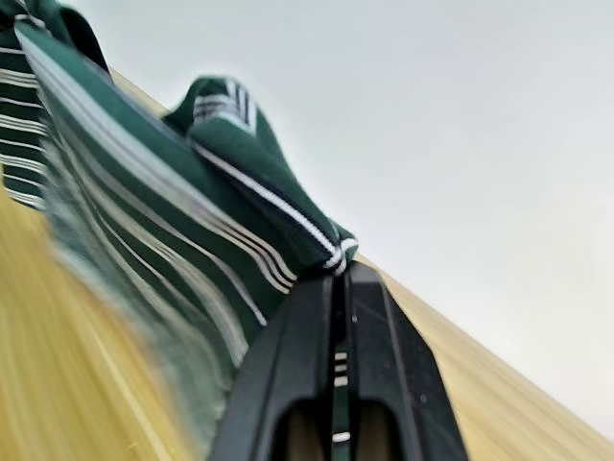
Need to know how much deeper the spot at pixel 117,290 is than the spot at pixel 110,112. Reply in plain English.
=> Roughly 6.3cm farther from the camera.
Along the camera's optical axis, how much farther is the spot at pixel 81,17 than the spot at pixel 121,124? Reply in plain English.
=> 2.3cm more distance.
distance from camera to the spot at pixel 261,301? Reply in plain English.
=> Close to 10.5cm.
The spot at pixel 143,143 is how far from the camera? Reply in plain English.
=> 10.9cm from the camera.
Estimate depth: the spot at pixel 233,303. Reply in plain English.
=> About 11.6cm.
